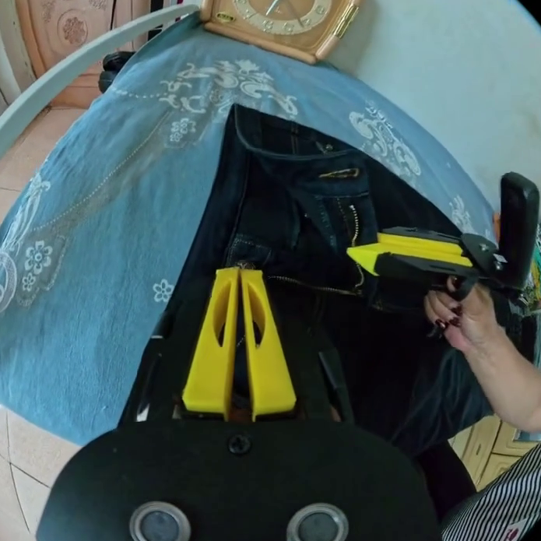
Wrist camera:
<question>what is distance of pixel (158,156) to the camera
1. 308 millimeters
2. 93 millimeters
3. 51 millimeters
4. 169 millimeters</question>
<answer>1.</answer>
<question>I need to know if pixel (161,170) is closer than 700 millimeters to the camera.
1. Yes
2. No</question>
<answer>1.</answer>
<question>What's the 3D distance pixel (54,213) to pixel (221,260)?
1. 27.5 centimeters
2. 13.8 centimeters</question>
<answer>1.</answer>
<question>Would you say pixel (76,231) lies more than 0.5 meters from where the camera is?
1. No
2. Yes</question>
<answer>1.</answer>
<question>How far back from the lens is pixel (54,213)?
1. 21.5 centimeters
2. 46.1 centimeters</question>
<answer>1.</answer>
